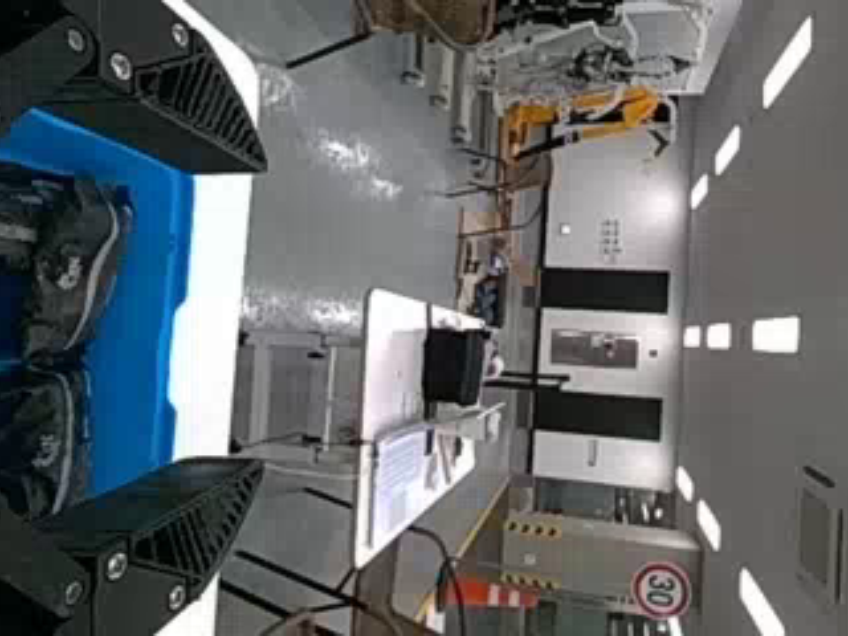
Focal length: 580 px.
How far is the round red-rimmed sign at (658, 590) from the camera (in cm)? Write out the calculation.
Real size ≈ 45.9 cm
Edge pixels: (632, 590), (690, 590)
Apparent size = 690 − 632 = 58 px
Distance = focal length × real size / apparent size = 580 × 45.9 / 58 = 459.0 cm
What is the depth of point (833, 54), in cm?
416.8
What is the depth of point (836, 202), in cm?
396.7
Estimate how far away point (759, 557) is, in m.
5.110
